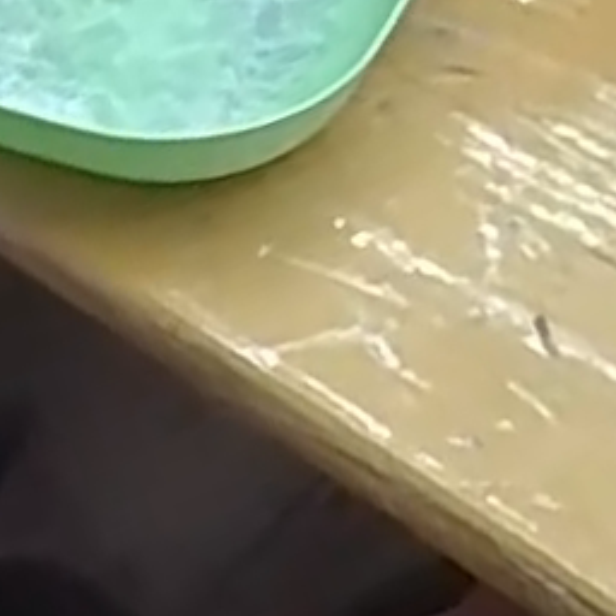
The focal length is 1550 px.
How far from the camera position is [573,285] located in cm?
32.4

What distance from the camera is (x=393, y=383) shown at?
1.000ft

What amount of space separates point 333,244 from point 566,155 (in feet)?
0.20

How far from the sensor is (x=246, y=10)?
363mm

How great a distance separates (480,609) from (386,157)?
0.68m

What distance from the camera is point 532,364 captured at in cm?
31.1

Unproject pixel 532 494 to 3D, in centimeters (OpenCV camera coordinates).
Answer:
(4.1, 3.4, 29.2)

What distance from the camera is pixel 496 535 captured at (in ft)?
0.94

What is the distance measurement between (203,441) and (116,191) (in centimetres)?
90.4

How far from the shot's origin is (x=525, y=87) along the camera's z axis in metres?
0.36

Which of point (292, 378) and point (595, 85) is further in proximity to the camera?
point (595, 85)

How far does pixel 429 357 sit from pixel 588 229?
5.0 cm

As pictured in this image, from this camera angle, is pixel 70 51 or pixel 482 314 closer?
pixel 482 314

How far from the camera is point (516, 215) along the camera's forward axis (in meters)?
0.33

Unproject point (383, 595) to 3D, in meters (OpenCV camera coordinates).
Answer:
(0.049, 0.188, 1.035)

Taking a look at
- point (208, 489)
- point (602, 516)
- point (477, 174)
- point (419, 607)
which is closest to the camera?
point (602, 516)

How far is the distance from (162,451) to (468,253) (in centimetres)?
91.3

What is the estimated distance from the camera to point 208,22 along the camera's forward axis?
36.1 centimetres

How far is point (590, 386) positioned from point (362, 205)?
2.42 inches

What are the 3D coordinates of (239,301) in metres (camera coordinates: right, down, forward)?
(-0.014, -0.001, 0.314)

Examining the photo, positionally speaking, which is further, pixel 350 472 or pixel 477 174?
pixel 477 174

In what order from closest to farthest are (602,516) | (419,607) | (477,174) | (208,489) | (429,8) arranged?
(602,516) → (477,174) → (429,8) → (419,607) → (208,489)

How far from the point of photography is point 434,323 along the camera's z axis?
31.5 cm
